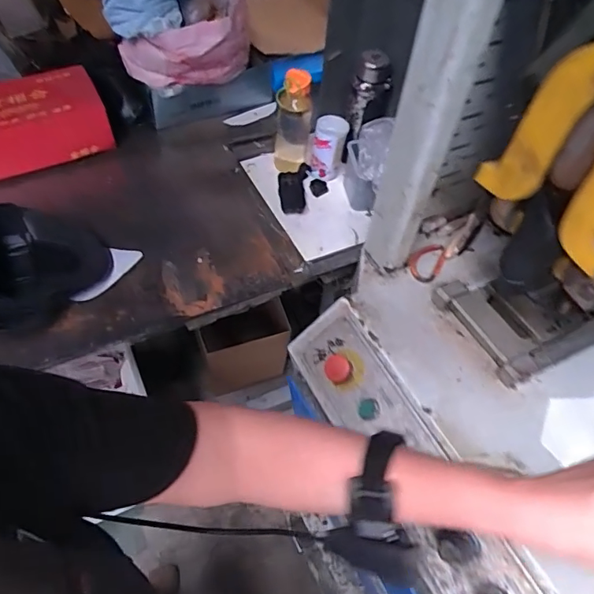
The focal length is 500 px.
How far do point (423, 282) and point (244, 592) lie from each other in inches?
41.69

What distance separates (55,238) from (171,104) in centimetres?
40.1

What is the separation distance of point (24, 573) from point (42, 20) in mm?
1378

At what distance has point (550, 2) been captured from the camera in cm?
50.4

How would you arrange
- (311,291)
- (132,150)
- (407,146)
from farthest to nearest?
(311,291), (132,150), (407,146)

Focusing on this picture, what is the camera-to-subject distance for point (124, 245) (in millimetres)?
937

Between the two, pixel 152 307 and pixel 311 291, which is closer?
pixel 152 307

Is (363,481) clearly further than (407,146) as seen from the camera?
No

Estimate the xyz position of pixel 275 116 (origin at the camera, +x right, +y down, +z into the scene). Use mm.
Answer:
(-50, -403, 1131)

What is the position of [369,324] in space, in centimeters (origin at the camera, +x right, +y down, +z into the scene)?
(10.4, 4.1, 71.6)

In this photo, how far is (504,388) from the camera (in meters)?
0.66

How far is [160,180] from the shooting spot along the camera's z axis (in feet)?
3.42

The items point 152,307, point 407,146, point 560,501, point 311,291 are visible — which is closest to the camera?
point 560,501

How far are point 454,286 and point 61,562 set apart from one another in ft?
2.00

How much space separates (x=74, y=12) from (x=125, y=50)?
29.5 cm

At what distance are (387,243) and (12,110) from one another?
2.599 feet

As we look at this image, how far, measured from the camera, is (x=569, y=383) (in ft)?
2.23

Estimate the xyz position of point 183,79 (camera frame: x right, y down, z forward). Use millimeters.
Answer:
(-234, -443, 1031)

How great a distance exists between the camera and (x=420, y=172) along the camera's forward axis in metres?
0.64

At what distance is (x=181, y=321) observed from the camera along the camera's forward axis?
2.824 ft

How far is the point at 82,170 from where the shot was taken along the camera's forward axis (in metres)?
1.03

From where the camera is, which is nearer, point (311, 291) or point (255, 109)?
point (255, 109)

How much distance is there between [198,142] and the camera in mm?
1124
